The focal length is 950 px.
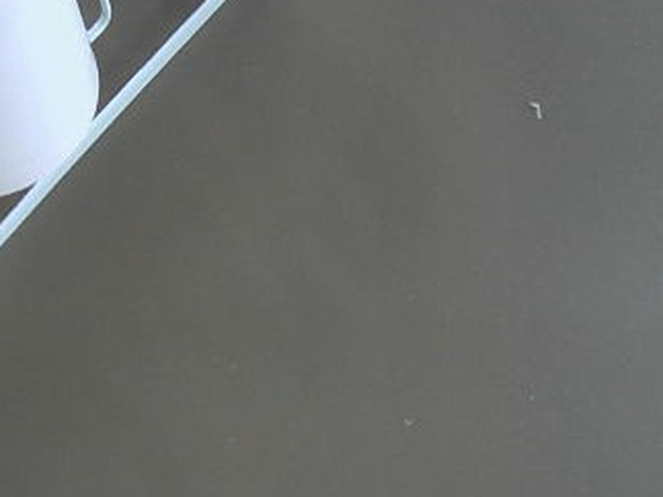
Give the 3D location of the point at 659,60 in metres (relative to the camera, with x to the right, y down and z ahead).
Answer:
(0.138, -0.079, 0.410)

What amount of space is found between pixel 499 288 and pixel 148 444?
5.89 inches

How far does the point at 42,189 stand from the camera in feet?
1.173

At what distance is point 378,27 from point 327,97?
0.037 meters

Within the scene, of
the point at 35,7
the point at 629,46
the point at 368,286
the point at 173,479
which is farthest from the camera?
the point at 629,46

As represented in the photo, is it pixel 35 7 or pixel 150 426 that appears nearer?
pixel 35 7

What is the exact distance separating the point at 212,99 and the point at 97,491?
6.10 inches

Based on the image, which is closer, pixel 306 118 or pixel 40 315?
pixel 40 315

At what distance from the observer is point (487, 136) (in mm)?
392

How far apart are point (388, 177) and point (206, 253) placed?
79mm

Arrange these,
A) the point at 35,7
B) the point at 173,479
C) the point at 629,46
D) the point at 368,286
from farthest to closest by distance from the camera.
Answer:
the point at 629,46 > the point at 368,286 > the point at 173,479 > the point at 35,7

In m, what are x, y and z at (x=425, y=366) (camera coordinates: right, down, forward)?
(0.037, 0.046, 0.371)

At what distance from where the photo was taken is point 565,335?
0.382 meters

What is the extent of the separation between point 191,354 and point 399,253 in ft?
0.295

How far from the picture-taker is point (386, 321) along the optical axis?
37.2 centimetres

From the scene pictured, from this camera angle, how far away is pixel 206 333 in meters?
0.359

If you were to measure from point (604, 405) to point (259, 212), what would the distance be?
0.515 ft

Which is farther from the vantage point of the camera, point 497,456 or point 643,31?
point 643,31

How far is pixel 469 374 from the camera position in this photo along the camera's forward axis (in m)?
0.373

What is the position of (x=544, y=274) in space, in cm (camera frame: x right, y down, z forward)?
(8.6, 1.0, 38.5)

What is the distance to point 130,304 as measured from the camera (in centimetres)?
35.7

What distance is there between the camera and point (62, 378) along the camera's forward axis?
0.348 m

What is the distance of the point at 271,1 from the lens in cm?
38.7
